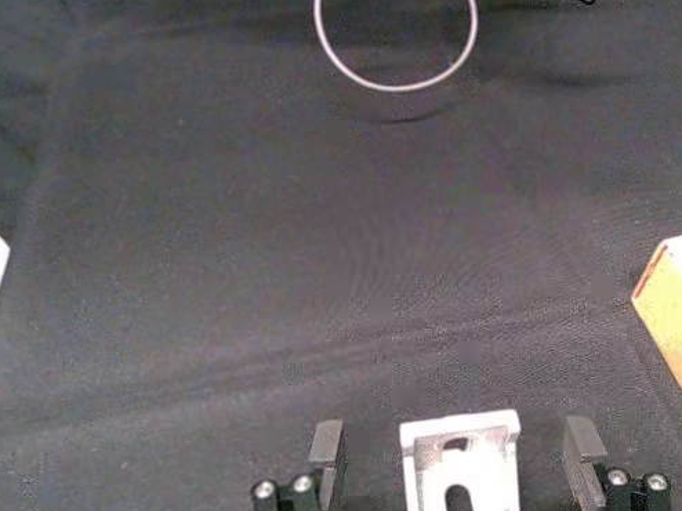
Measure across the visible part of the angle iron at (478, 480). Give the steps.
Physical size ≈ 3.6 cm
Endpoints: (405, 482), (518, 479)
Apparent size = √((518 − 405)² + (482 − 479)²) = 113 px
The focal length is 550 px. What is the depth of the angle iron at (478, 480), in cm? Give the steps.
Distance from the camera = focal length × physical size / apparent size = 550 × 3.6 / 113 = 17.5 cm
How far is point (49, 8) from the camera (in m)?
0.73
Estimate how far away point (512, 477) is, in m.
0.17
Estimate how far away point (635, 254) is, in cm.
25.4
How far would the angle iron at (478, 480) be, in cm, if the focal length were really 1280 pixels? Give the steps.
Distance from the camera = focal length × physical size / apparent size = 1280 × 3.6 / 113 = 40.8 cm
